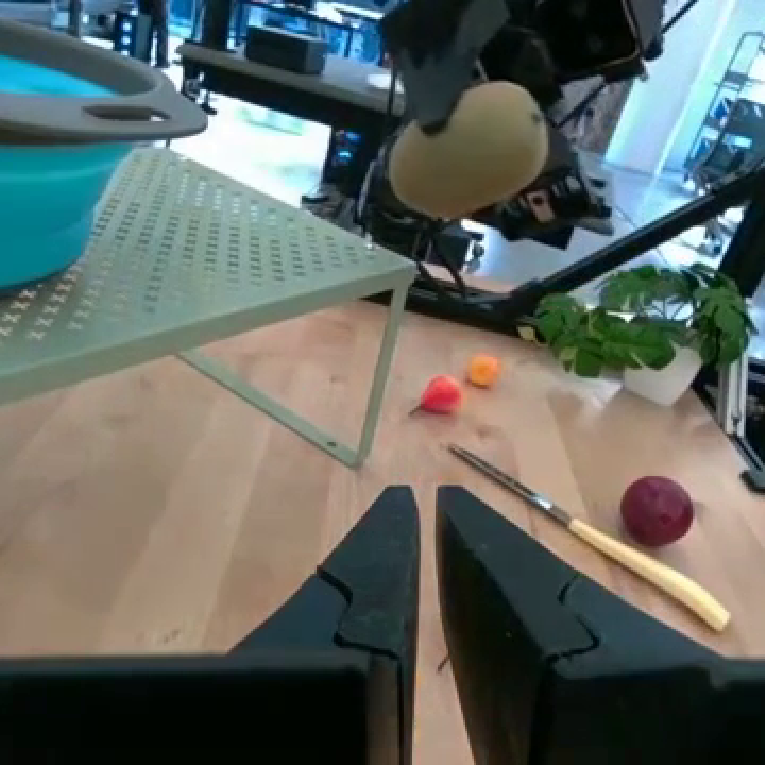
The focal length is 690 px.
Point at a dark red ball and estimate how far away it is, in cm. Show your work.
Location: (657, 502)
Edge pixels: (621, 511), (693, 511)
Span in pixels = 693 − 621 = 72 px
Physical span ≈ 4.6 cm
Distance = focal length × physical span ÷ span in pixels = 690 × 4.6 ÷ 72 = 44.1 cm
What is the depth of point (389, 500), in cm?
10.0
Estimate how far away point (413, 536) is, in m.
0.087
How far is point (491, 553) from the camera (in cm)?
8.0
